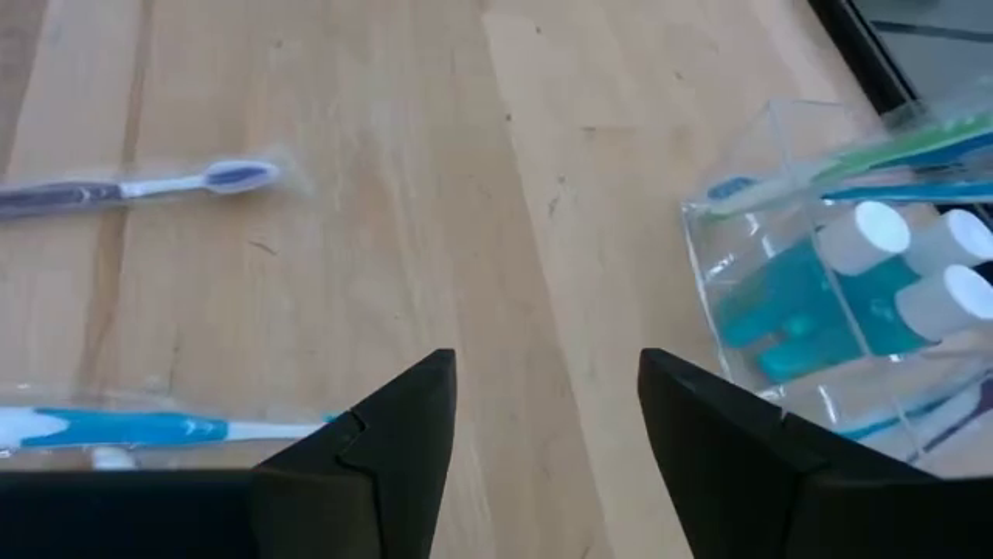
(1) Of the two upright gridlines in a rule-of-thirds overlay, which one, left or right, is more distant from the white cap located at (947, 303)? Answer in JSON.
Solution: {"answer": "left"}
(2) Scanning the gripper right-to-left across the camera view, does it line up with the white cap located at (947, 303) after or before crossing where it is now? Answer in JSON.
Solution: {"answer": "before"}
